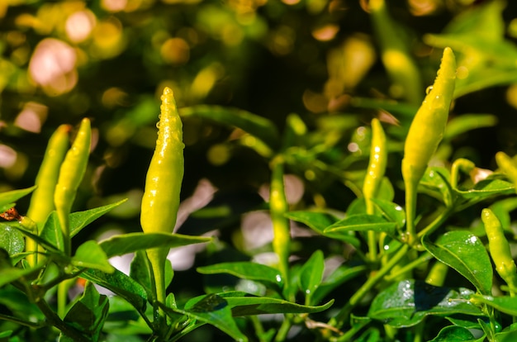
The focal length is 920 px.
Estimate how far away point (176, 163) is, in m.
0.271
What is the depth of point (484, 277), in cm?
27.3
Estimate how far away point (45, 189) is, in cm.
32.9
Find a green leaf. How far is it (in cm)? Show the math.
Pixel: (266, 305)
Edges: (219, 295), (329, 306)
Size in pixels = sqrt((329 - 219)**2 + (306 - 295)**2) = 111 px
Physical size ~ 3.2 cm
Depth = focal length * physical size / size in pixels = 920 * 3.2 / 111 = 26.5 cm
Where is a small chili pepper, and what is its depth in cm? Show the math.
Pixel: (163, 186)
Edges: (157, 298), (170, 90)
Size in pixels = sqrt((170 - 157)**2 + (298 - 90)**2) = 208 px
Physical size ~ 6.1 cm
Depth = focal length * physical size / size in pixels = 920 * 6.1 / 208 = 27.0 cm
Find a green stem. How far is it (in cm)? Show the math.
Pixel: (367, 287)
Edges: (332, 325), (408, 245)
Size in pixels = sqrt((408 - 332)**2 + (325 - 245)**2) = 110 px
Physical size ~ 3.8 cm
Depth = focal length * physical size / size in pixels = 920 * 3.8 / 110 = 31.8 cm
